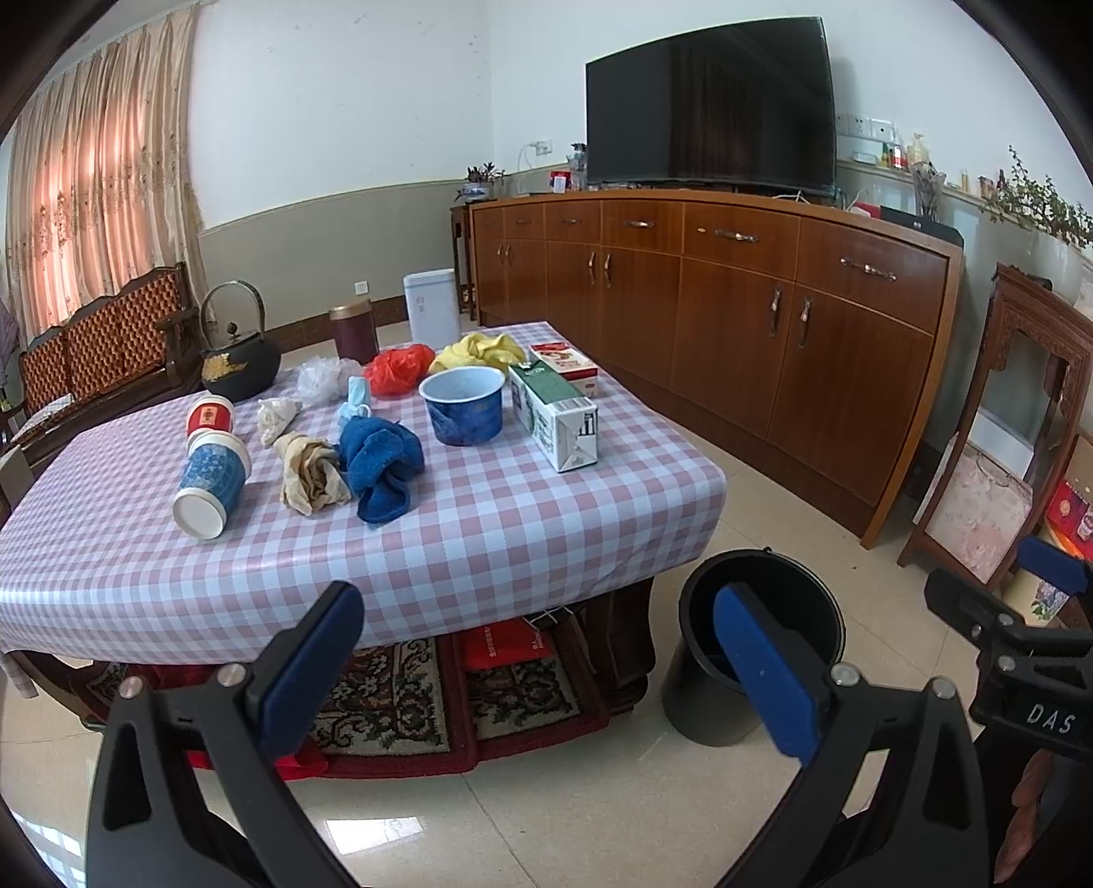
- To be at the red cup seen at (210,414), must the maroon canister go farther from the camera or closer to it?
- closer
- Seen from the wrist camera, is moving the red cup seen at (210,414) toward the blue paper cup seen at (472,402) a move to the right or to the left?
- right
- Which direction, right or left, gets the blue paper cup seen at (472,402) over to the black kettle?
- left
